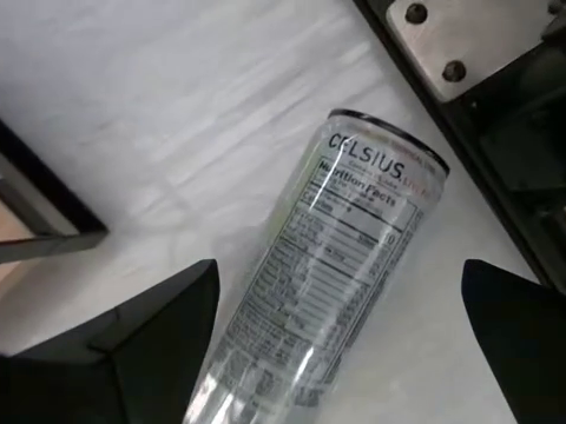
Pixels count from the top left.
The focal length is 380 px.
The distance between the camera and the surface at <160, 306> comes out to 0.073 m.
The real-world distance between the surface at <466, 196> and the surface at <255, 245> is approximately 0.104 m.
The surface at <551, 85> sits 0.114 m from the camera.
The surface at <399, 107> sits 0.179 m from the camera.
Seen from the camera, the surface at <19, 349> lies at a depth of 0.203 m.
